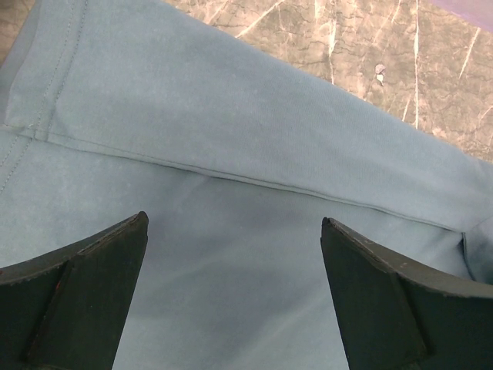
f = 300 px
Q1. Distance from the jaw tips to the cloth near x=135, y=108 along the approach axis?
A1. 9.2 centimeters.

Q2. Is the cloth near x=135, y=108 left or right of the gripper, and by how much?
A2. 7.1 centimeters to the left.

